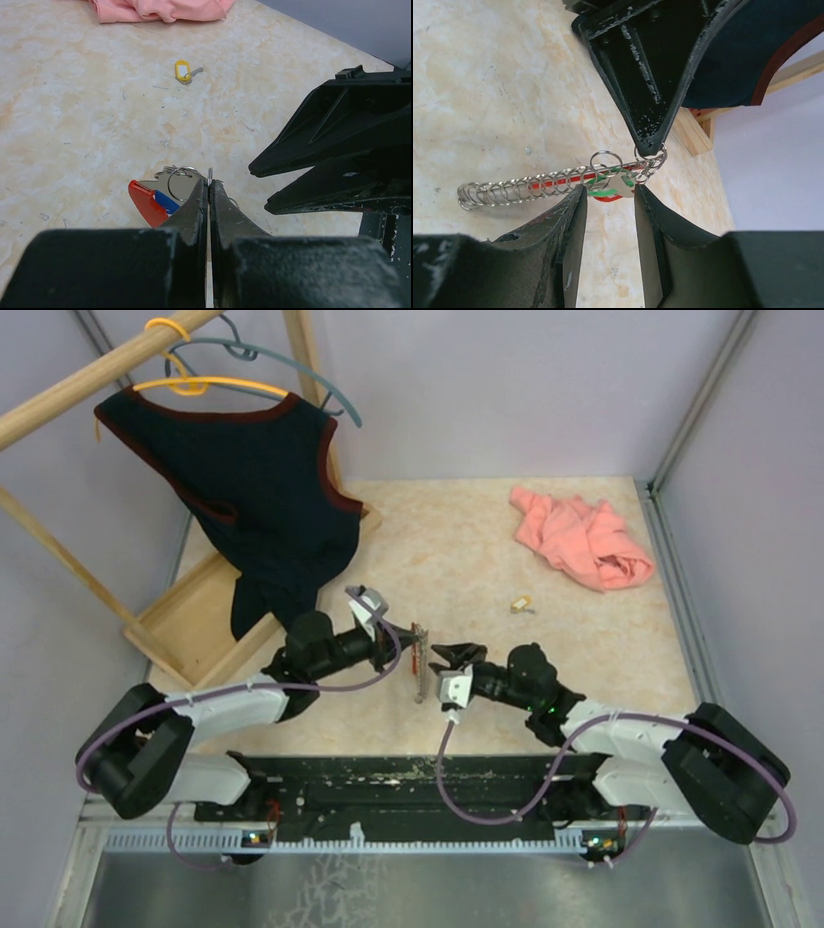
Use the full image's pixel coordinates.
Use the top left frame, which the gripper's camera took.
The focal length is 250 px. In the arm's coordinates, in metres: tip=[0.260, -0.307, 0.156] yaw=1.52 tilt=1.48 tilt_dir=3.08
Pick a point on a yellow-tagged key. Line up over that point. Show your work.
Yellow-tagged key: at (182, 70)
Going straight down, the gripper lands at: (193, 248)
Offset right in the image ~ -0.031 m
Offset up in the image ~ 0.268 m
Image right, in the arm's axes = (cos(yaw), sin(yaw)) = (cos(1.52), sin(1.52)) = (0.051, 0.999)
Image up, in the arm's axes = (-sin(yaw), cos(yaw)) = (-0.999, 0.051)
Move = offset right * image right + offset up * image up = -0.031 * (0.051, 0.999) + 0.268 * (-0.999, 0.051) = (-0.269, -0.017) m
Goal = tip + move = (0.260, -0.307) + (-0.269, -0.017) = (-0.009, -0.324) m
Length of the move = sqrt((-0.269)**2 + (-0.017)**2) = 0.270 m
Lined up before the move (within 0.02 m)? 0.270 >= 0.02, so no
